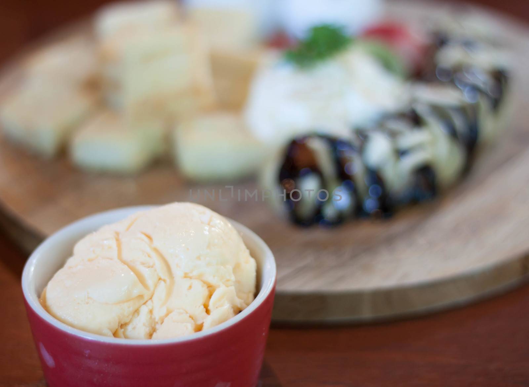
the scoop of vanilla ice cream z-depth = 241 millimetres.
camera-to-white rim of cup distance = 231 millimetres.
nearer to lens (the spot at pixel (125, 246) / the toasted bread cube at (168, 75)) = The spot at pixel (125, 246).
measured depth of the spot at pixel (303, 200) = 333 millimetres.
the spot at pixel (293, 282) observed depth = 300 millimetres.
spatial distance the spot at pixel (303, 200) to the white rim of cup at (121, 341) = 120 millimetres.
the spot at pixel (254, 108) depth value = 377 millimetres.
